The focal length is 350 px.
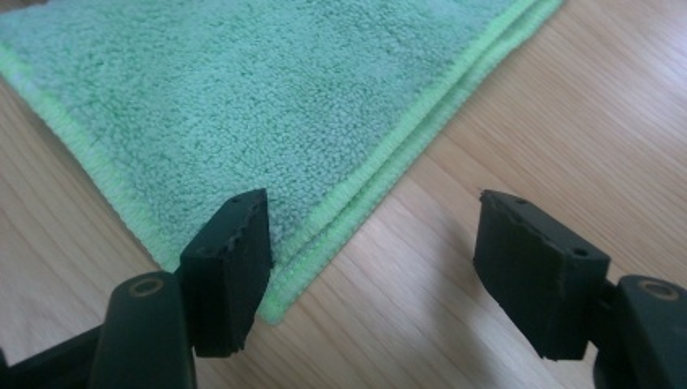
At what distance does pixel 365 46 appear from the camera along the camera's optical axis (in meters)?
0.125

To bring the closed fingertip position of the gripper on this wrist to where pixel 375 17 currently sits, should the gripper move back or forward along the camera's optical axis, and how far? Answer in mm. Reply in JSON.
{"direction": "forward", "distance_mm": 19}

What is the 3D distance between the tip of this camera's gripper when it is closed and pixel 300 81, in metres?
0.050

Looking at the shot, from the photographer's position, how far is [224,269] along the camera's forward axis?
63 millimetres

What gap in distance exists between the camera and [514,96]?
0.439ft

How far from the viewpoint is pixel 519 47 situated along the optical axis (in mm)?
143

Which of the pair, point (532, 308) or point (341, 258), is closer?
point (532, 308)

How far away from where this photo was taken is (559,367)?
0.099 meters

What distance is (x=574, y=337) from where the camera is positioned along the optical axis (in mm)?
66

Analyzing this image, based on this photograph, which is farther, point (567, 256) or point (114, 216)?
point (114, 216)

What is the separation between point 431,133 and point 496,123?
3.1cm

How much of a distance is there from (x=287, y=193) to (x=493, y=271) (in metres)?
0.057

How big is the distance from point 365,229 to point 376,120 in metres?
0.034

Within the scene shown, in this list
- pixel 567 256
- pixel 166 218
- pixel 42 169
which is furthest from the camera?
pixel 42 169

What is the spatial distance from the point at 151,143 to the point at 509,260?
0.101 m

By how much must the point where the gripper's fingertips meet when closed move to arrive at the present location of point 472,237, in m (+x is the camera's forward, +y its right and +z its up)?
(0.000, 0.033, -0.007)

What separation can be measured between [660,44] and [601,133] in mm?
57

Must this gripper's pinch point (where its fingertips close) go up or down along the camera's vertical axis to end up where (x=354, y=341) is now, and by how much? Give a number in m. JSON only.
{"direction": "down", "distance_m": 0.035}

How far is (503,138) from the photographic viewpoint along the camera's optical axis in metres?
0.127

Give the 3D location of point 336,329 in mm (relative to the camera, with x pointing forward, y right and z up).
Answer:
(101, -2, -39)

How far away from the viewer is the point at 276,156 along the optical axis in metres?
0.103

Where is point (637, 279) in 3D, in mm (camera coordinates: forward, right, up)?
(62, 53, -15)

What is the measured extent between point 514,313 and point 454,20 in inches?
4.16

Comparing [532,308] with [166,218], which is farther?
[166,218]

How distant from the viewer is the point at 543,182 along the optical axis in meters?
0.121

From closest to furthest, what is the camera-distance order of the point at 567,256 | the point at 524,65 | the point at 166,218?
the point at 567,256 < the point at 166,218 < the point at 524,65

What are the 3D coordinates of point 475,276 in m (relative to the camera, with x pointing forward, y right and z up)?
(0.108, 0.041, -0.025)
